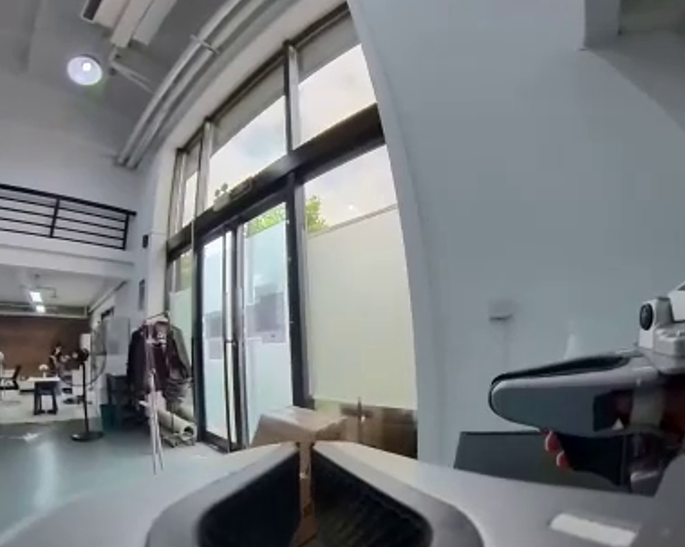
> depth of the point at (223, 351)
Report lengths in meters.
I'd say 2.437 m.
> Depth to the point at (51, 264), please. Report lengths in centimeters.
Close to 275.8 cm.
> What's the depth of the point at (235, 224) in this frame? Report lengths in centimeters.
265.3 cm, roughly.
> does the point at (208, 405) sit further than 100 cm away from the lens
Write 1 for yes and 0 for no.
1
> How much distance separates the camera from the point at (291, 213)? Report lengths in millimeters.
Around 2163 mm.
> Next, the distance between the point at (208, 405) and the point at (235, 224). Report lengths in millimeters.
Straight line: 2001 mm.
